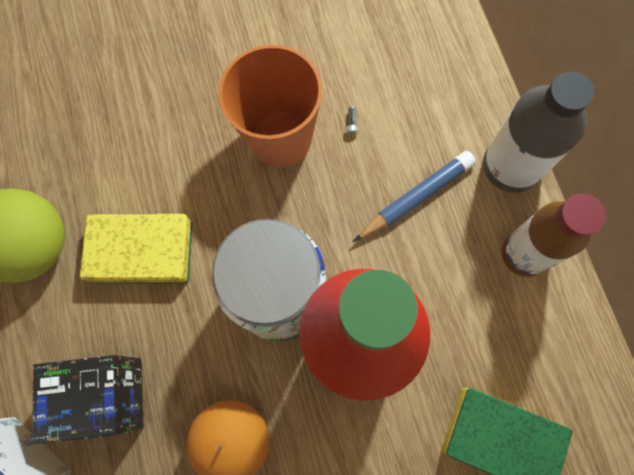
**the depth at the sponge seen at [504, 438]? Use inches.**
Approx. 18.2 inches

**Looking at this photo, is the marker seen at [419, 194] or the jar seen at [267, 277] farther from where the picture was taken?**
The marker

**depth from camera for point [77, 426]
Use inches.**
Approx. 17.3 inches

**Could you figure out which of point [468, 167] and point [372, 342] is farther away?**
Point [468, 167]

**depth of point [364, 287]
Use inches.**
Approx. 8.7 inches

